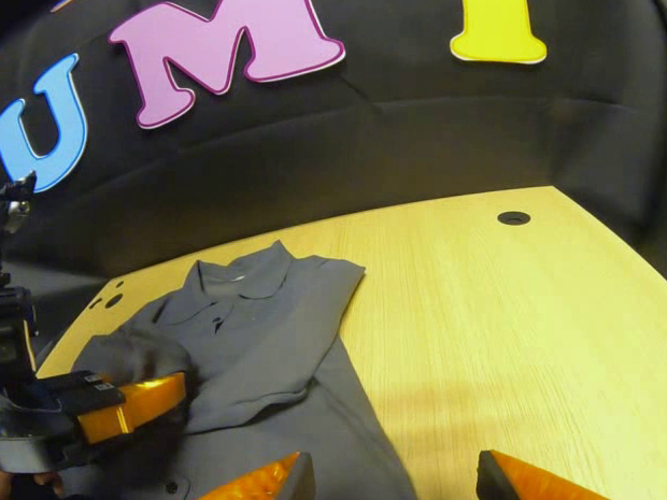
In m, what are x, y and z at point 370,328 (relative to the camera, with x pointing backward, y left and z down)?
(-0.344, -0.038, 0.091)

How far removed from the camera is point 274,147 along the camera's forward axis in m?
0.57

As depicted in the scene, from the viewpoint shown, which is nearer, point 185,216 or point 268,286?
point 268,286

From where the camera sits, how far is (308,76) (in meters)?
0.47

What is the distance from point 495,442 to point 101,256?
890mm

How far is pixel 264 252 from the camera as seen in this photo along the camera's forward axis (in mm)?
596

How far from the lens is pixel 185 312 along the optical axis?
0.53 metres

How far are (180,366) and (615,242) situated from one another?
0.55 meters

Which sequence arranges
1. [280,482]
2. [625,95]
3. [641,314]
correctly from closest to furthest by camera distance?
[280,482], [641,314], [625,95]

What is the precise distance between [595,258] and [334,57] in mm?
480

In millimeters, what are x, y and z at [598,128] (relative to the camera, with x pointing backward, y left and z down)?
(-463, -462, -291)

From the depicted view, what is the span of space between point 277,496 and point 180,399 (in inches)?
9.15

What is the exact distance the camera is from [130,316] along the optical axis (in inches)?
23.39

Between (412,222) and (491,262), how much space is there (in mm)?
194

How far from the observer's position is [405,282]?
1.327ft

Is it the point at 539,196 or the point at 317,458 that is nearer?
the point at 317,458

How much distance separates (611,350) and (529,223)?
0.29 metres

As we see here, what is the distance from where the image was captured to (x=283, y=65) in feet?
1.50

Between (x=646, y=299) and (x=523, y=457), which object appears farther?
(x=646, y=299)

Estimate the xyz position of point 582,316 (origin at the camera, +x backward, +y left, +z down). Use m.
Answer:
(-0.260, -0.235, 0.062)

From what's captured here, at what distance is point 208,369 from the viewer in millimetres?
357

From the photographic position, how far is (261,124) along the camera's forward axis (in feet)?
1.75

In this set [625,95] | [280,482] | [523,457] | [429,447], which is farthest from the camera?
[625,95]
